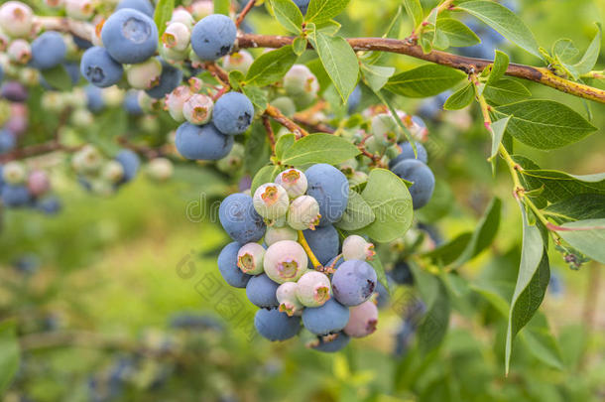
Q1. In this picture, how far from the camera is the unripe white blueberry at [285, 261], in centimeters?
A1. 24.0 centimeters.

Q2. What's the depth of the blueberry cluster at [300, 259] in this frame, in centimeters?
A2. 24.2 centimeters.

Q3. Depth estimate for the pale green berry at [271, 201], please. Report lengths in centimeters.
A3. 24.1 centimeters.

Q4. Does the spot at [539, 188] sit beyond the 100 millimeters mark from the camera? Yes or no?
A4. Yes.

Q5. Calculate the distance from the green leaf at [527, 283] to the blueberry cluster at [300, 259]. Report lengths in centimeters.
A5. 6.6 centimeters.

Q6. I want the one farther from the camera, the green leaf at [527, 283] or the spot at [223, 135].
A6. The spot at [223, 135].

